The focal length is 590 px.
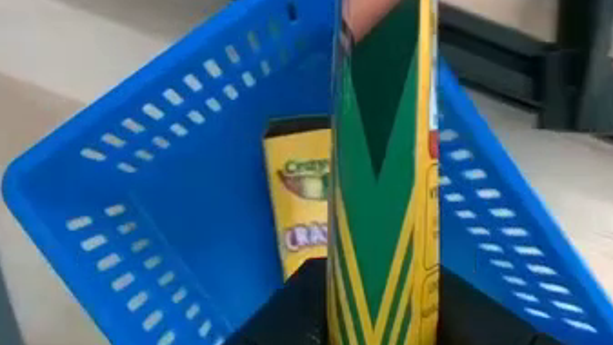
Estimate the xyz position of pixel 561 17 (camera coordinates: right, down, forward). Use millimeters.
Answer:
(84, -51, 192)

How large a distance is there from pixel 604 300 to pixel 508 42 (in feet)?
0.29

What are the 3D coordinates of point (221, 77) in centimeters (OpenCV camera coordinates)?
(-2.6, -2.9, 18.2)

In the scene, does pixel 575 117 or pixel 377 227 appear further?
pixel 575 117

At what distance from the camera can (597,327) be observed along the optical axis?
0.16 metres

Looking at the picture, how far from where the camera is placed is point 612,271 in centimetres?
21.3

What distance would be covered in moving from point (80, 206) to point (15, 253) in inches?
1.91

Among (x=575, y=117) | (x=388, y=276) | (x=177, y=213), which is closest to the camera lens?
(x=388, y=276)

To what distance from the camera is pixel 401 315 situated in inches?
2.97

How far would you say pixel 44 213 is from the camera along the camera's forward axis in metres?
0.16

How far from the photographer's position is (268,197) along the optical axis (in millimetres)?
210

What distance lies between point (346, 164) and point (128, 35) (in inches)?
6.23

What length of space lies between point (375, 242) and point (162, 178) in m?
0.15

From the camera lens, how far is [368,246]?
0.249ft

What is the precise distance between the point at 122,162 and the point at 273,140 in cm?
4.8

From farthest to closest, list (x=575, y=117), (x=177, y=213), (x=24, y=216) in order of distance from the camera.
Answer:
(x=177, y=213), (x=575, y=117), (x=24, y=216)

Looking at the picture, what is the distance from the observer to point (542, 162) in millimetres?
213

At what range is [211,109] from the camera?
199 mm

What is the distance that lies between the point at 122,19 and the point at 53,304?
105 mm

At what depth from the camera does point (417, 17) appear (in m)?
0.08

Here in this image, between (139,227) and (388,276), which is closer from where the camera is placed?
(388,276)

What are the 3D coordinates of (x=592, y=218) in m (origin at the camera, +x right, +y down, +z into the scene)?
(0.105, 0.017, 0.213)

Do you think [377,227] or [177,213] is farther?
[177,213]
